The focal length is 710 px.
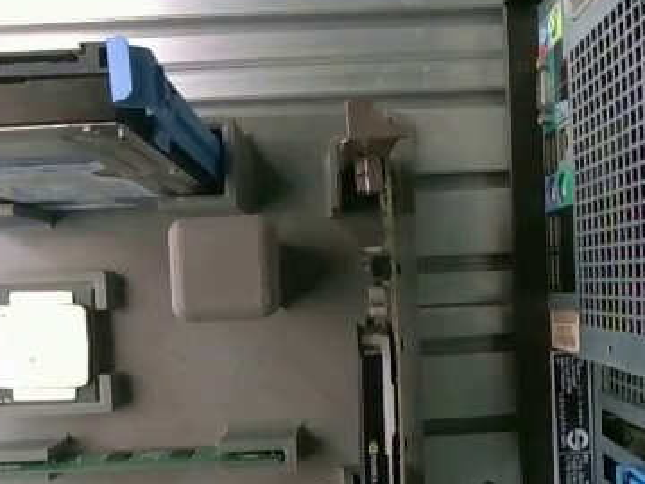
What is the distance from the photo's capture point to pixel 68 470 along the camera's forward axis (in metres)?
0.309

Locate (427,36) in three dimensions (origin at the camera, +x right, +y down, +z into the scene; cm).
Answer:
(5.1, -9.8, 34.8)

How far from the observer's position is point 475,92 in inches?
13.59

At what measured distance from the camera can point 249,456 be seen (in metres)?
0.310

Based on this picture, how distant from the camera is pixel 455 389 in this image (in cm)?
33.7

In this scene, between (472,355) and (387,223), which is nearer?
(387,223)

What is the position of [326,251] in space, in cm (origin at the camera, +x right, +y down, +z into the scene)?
(0.3, 0.5, 34.0)

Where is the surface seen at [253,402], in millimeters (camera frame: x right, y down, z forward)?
(-33, 77, 336)

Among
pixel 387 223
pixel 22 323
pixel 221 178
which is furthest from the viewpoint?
pixel 22 323

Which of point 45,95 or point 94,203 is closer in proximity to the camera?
point 45,95

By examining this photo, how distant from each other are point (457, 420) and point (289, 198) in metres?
0.135

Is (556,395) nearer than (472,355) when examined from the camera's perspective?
Yes

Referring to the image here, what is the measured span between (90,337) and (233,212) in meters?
0.088

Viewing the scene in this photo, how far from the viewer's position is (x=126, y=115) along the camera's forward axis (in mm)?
196

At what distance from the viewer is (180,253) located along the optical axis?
20.0 centimetres

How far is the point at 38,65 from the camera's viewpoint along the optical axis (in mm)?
194

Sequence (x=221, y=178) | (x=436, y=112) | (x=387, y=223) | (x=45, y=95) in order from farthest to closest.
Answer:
(x=436, y=112), (x=221, y=178), (x=387, y=223), (x=45, y=95)

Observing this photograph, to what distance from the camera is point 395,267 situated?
0.259m

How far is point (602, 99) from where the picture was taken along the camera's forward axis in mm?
252

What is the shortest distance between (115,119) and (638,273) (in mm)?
166

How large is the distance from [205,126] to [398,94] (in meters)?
0.109

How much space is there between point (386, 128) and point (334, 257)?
0.129 m

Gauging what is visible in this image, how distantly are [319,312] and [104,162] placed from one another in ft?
0.455
